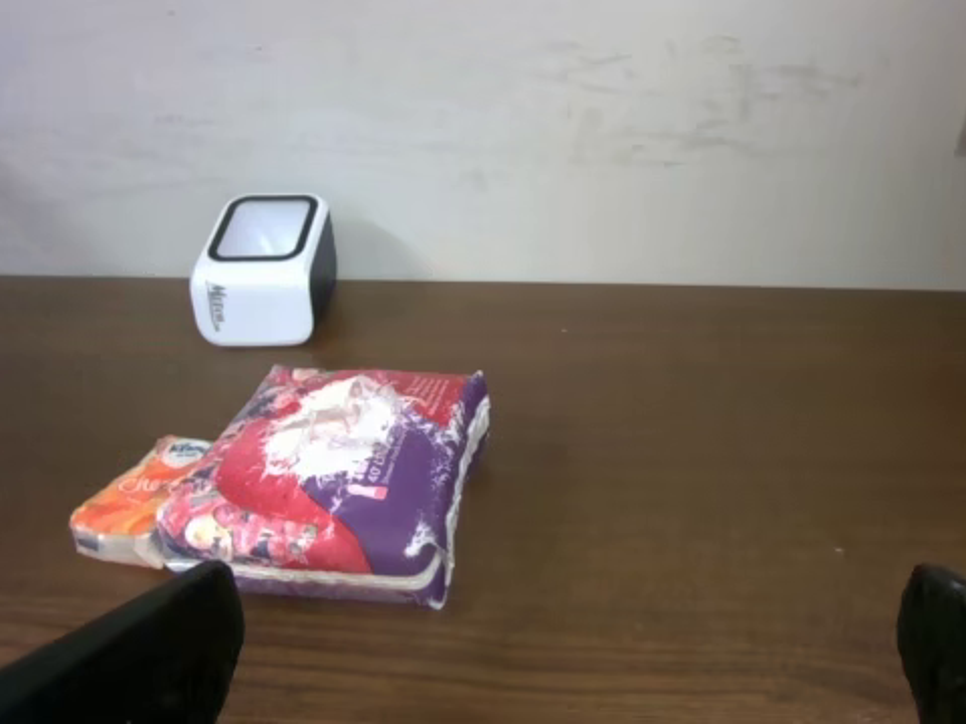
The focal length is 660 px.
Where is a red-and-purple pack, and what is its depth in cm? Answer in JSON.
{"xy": [314, 501], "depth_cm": 27.4}
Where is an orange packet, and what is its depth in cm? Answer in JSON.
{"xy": [113, 521], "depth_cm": 30.9}
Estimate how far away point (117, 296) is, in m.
0.60
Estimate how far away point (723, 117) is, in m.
0.54
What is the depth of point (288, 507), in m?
0.27
